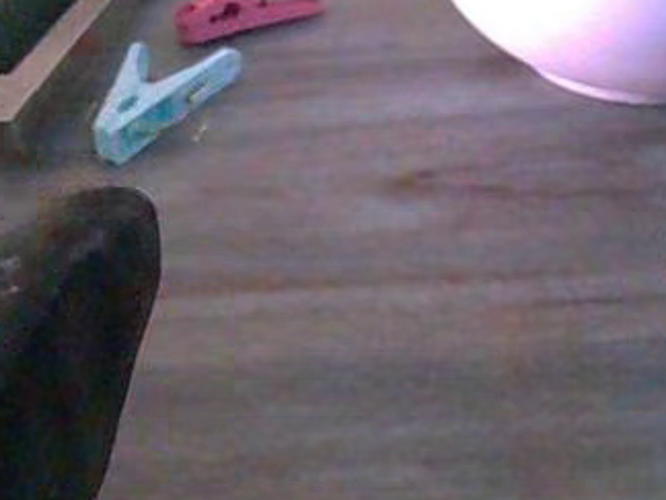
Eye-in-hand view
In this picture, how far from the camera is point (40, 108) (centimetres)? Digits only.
22.3

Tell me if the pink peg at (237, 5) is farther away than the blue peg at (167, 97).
Yes.

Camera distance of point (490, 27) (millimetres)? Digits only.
211

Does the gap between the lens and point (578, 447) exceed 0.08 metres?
Yes.

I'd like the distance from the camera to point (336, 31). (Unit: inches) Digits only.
10.7

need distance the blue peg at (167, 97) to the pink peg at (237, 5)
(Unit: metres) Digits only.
0.059

